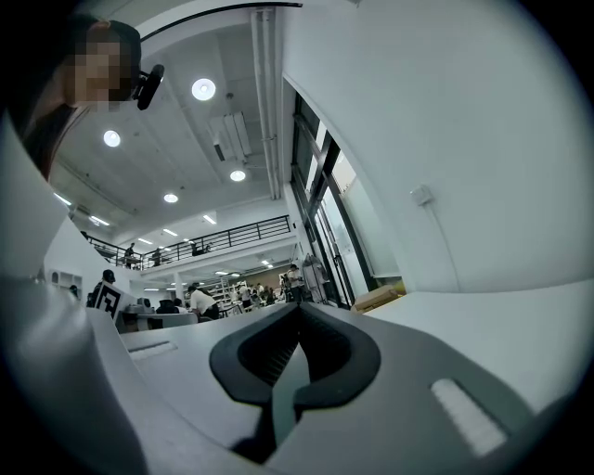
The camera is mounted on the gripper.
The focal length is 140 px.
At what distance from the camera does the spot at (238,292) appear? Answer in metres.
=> About 4.638 metres.
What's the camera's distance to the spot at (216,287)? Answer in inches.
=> About 189.7 inches.
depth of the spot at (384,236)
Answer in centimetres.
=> About 140.5 centimetres.
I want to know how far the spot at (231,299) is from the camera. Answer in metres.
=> About 4.506 metres.
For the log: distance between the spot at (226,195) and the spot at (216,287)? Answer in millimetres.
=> About 3717 millimetres.
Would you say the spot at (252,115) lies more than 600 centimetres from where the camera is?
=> No.
